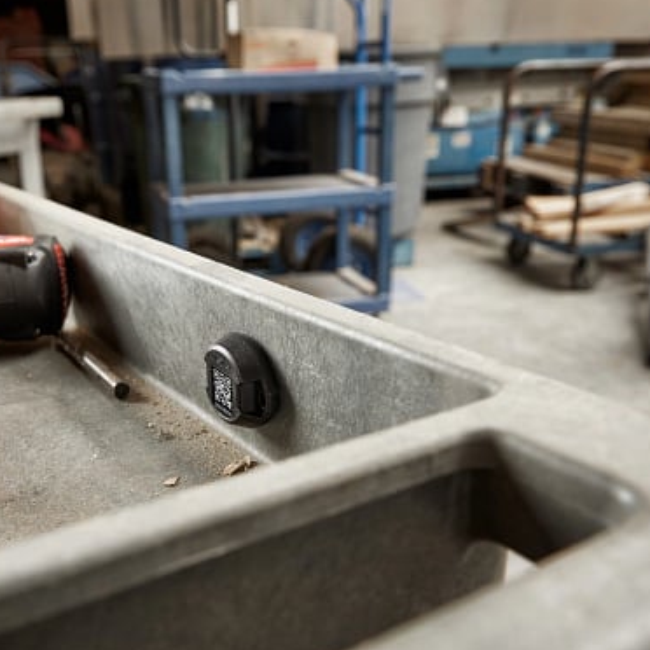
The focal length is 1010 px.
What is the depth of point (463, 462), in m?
1.113
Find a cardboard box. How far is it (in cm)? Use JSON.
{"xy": [282, 49], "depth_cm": 360.9}
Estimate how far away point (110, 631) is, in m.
1.041
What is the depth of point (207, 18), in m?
4.713
